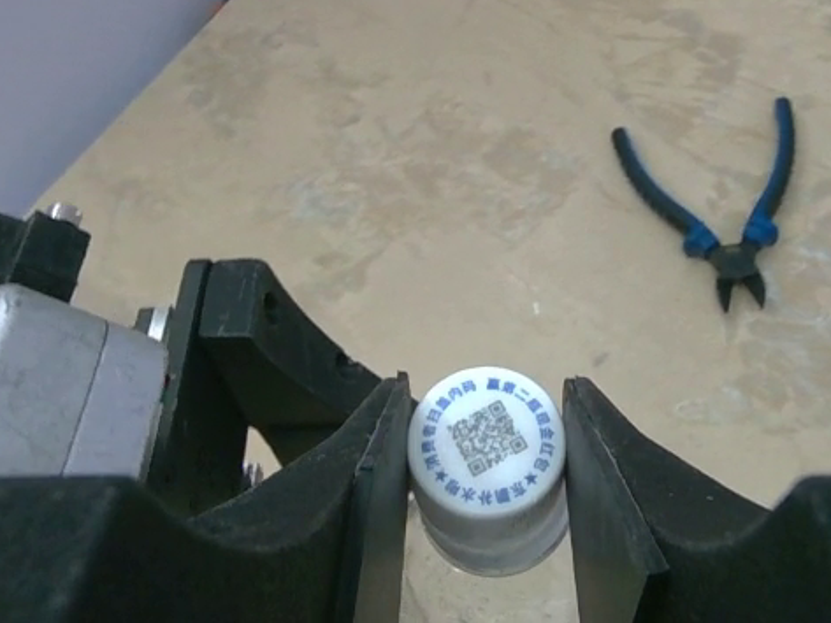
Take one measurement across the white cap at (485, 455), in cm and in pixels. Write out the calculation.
Real span ≈ 3.5 cm
Edges: (483, 367), (490, 574)
Span in pixels = sqrt((490 - 483)^2 + (574 - 367)^2) = 207 px
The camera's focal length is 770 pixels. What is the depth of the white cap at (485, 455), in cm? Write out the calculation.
Depth = focal length * real span / span in pixels = 770 * 3.5 / 207 = 13.0 cm
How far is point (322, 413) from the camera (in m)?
0.190
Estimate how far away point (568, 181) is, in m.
0.525
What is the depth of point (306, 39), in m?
0.654
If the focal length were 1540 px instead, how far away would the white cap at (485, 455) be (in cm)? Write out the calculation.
Depth = focal length * real span / span in pixels = 1540 * 3.5 / 207 = 26.0 cm
